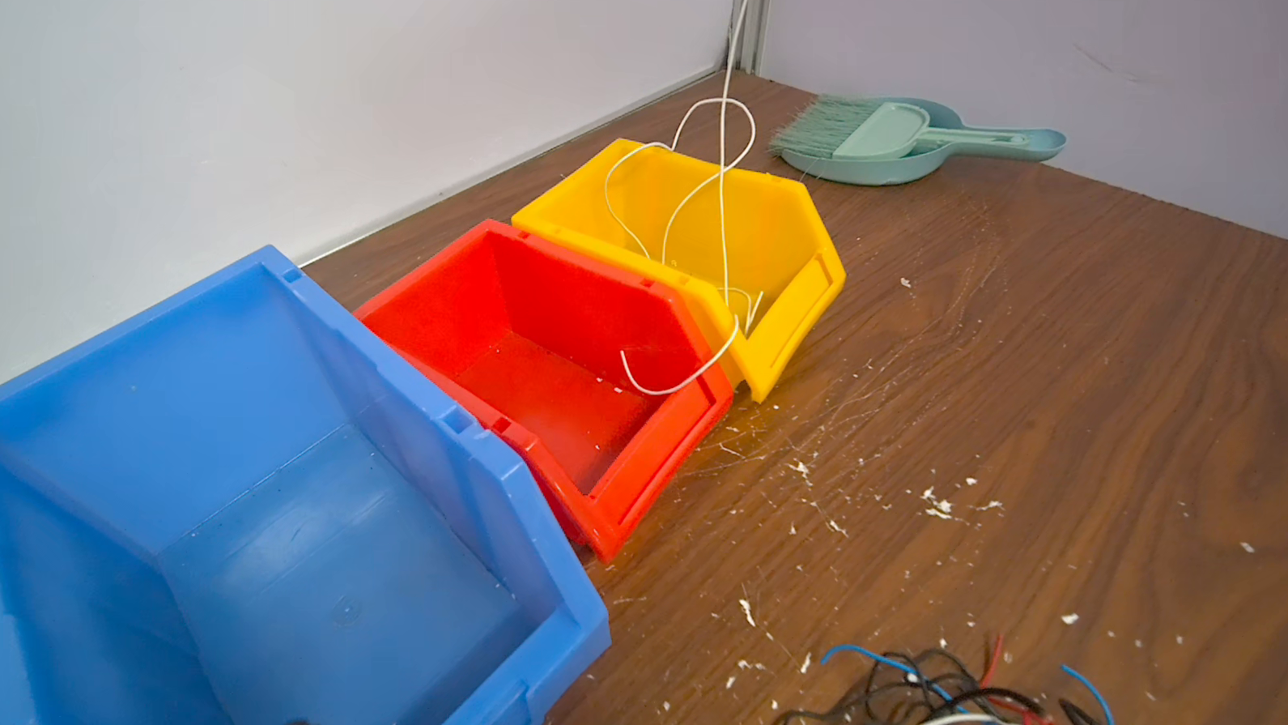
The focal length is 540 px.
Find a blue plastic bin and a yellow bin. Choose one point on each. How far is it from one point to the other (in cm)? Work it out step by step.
Blue plastic bin: pixel (252, 539), depth ≈ 30.8 cm
Yellow bin: pixel (782, 253), depth ≈ 36.3 cm
Gap across the image ≈ 36.1 cm
Depth gap = 36.3 - 30.8 = 5.5 cm
Straight-line distance = sqrt(gap across the image^2 + depth gap^2) = sqrt(36.1^2 + 5.5^2) = 36.5 cm
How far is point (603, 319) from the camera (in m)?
0.329
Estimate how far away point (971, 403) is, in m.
0.328
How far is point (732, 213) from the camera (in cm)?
37.4
